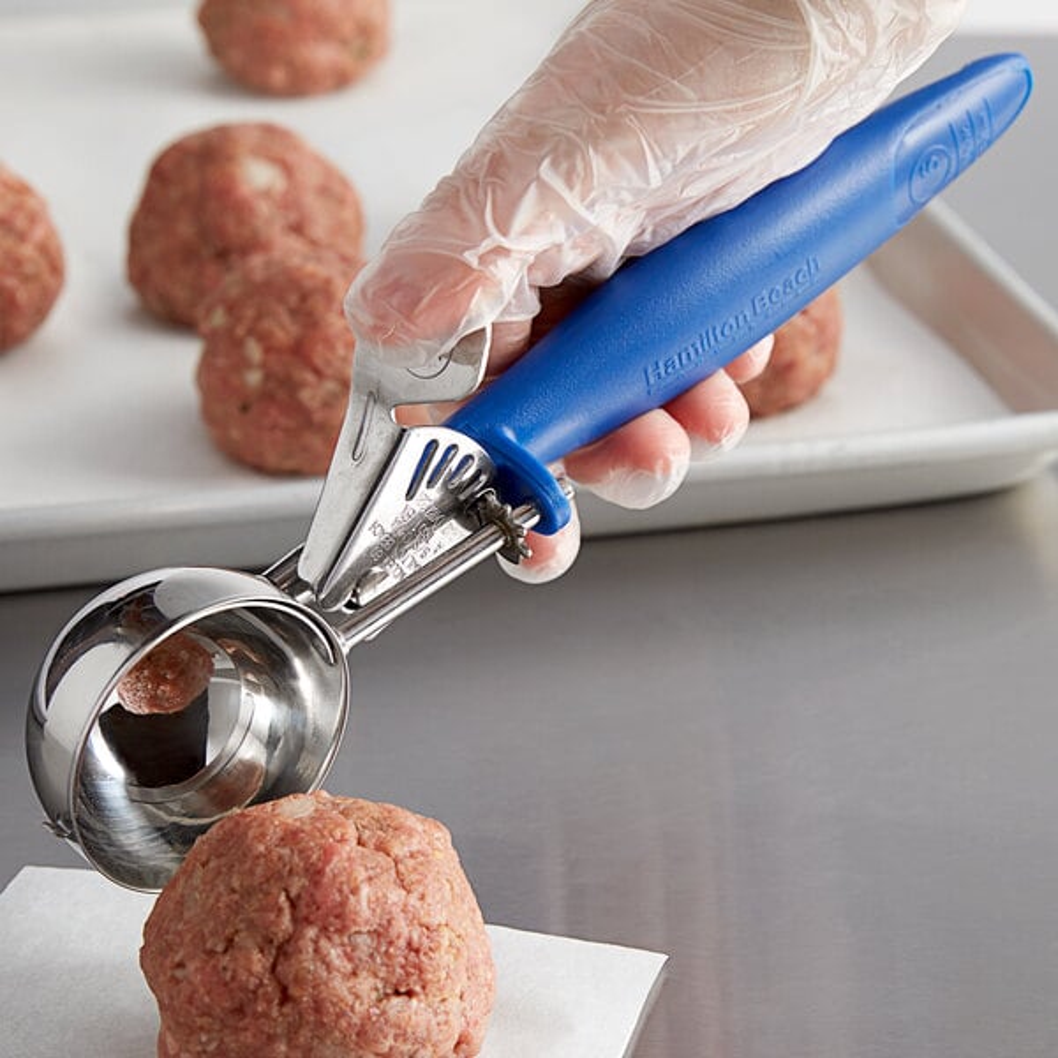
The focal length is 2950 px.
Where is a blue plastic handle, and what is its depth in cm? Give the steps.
Position in the image: (732, 283)
Edges: (489, 452), (1023, 66)
Span in pixels = sqrt((1023 - 489)^2 + (452 - 66)^2) = 659 px
Physical span: about 11.6 cm
Distance from the camera = focal length * physical span / span in pixels = 2950 * 11.6 / 659 = 51.9 cm
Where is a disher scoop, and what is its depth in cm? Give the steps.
Position in the image: (450, 492)
Edges: (48, 810), (1014, 55)
Span in pixels = sqrt((1014 - 48)^2 + (810 - 55)^2) = 1226 px
Physical span: about 20.3 cm
Distance from the camera = focal length * physical span / span in pixels = 2950 * 20.3 / 1226 = 48.8 cm
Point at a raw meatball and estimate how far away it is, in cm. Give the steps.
Position in the image: (233, 212)
Edges: (129, 254), (335, 168)
Span in pixels = sqrt((335 - 129)^2 + (254 - 168)^2) = 223 px
Physical span: about 5.4 cm
Distance from the camera = focal length * physical span / span in pixels = 2950 * 5.4 / 223 = 71.4 cm
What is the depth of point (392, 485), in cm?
47.4
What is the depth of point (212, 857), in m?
0.466
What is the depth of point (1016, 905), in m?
0.523
